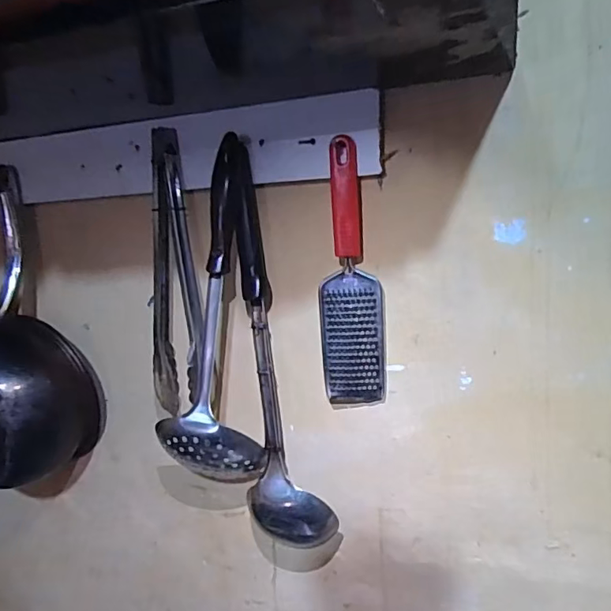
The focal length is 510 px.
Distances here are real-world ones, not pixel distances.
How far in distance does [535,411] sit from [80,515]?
0.555m

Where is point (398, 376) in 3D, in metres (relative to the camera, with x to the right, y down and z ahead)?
(0.084, 0.065, 0.460)

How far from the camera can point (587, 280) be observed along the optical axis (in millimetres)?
391

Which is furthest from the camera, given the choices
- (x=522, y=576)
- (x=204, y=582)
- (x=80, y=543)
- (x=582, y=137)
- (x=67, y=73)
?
(x=80, y=543)

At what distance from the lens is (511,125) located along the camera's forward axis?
39.4 centimetres

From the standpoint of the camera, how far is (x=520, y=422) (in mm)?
426

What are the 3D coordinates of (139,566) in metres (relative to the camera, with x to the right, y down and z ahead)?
(-0.203, 0.319, 0.624)

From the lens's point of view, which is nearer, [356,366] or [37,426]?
[356,366]

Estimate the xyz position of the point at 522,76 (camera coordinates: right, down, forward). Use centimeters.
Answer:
(16.4, -17.3, 38.6)

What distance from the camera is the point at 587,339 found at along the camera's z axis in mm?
398

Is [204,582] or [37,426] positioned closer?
[37,426]

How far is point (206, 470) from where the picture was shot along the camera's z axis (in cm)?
48.3

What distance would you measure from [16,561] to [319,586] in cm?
46.3

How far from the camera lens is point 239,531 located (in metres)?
0.549

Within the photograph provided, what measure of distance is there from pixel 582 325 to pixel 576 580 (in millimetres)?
218

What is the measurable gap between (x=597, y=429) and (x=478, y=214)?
19.5cm

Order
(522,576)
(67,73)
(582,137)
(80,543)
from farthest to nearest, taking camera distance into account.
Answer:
1. (80,543)
2. (67,73)
3. (522,576)
4. (582,137)

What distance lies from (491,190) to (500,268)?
0.205 feet

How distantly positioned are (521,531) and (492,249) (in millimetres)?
243

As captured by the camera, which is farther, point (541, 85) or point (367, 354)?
point (367, 354)

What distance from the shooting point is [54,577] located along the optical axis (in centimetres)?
68.8

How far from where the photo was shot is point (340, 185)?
0.434 metres

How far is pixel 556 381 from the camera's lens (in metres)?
0.410
